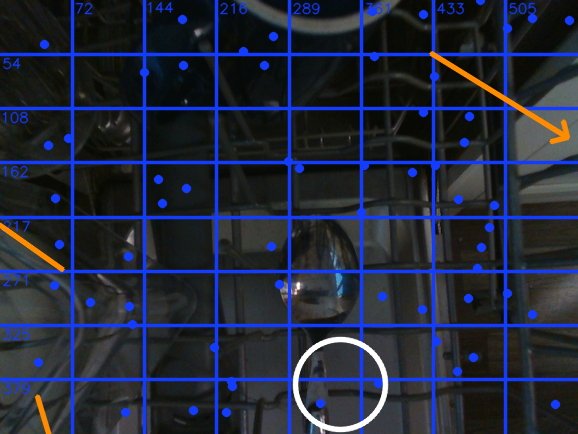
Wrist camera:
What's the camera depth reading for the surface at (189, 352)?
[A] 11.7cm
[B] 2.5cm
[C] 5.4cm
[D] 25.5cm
[D]
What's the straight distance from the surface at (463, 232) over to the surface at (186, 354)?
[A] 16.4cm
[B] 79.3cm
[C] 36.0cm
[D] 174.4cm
[B]
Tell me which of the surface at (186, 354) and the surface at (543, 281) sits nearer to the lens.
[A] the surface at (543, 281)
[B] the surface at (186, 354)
[B]
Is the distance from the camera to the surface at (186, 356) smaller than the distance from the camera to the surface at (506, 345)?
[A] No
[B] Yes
[B]
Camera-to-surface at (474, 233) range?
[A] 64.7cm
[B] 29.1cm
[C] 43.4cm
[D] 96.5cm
[D]
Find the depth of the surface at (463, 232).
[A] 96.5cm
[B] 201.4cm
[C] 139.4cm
[A]
